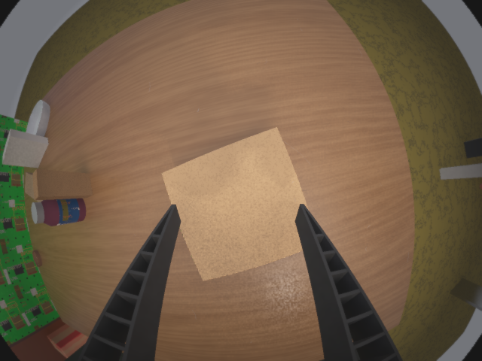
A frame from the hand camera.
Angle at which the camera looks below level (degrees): 85
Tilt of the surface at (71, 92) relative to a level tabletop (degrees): 0
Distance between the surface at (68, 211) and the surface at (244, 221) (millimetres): 265
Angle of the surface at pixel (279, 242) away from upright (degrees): 90
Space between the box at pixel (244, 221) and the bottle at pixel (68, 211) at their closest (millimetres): 195
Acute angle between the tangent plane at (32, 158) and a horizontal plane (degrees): 90
